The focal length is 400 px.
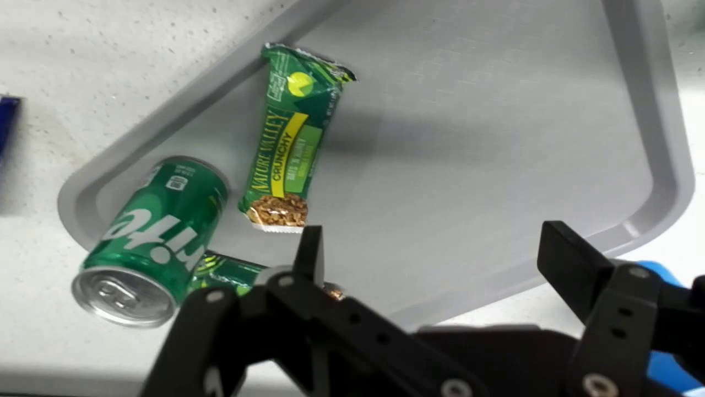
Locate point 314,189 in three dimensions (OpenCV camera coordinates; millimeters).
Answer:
(-31, -3, 305)

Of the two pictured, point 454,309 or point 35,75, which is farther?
point 454,309

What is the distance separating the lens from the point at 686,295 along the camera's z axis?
11.0 cm

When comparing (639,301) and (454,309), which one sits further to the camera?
(454,309)

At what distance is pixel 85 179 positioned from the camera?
27.8cm

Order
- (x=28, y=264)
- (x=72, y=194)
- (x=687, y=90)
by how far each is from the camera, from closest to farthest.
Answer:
(x=687, y=90), (x=72, y=194), (x=28, y=264)

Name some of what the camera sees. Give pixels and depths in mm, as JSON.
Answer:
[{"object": "green granola bar", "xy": [292, 137], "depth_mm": 248}]

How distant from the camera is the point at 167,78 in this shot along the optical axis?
0.251 m

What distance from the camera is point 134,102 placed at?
0.262 meters

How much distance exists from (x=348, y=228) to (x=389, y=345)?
0.819ft

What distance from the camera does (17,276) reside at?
37.2 centimetres

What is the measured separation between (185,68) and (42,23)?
79mm

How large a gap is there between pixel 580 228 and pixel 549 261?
0.214 metres

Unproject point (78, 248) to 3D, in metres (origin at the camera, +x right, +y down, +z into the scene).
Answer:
(-0.241, 0.048, 0.349)

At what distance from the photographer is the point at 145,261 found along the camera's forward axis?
0.689ft

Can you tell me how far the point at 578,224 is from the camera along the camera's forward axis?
0.329m

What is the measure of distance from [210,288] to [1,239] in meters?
0.347

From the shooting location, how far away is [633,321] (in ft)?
0.282
